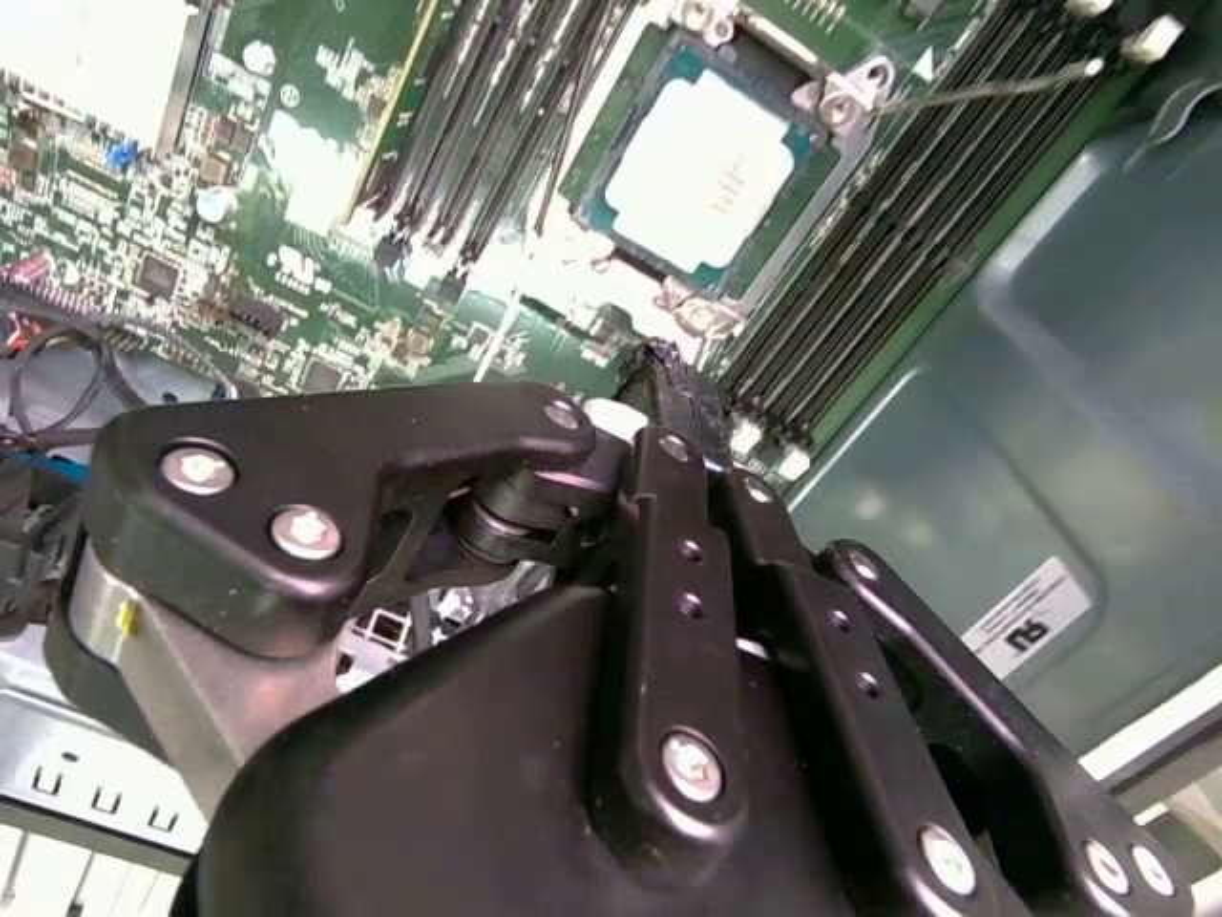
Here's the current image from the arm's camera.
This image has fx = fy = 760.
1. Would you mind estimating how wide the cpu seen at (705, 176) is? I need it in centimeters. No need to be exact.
4 centimeters wide.
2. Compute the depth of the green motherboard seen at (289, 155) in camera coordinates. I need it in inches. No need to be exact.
I'd estimate 9 inches.
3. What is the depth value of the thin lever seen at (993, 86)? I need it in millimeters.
Looks like 209 millimeters.
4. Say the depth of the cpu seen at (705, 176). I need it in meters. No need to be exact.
Depth: 0.22 meters.
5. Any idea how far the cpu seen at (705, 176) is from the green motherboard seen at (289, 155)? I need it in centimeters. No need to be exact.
Approximately 12 centimeters.
